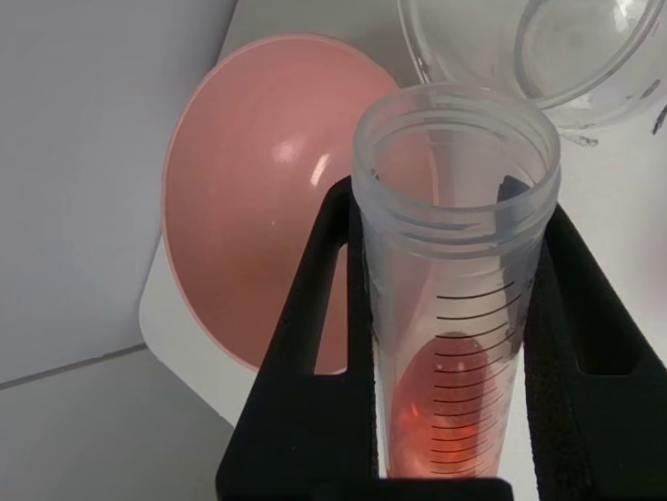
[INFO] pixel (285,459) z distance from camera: 3 inches.
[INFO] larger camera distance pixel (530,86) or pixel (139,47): Pixel (139,47).
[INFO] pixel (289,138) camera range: 12 inches.
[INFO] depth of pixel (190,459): 25 inches.
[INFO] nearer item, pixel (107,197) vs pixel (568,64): Pixel (568,64).
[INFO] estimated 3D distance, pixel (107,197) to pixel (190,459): 14 inches.
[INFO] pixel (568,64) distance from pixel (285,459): 9 inches.
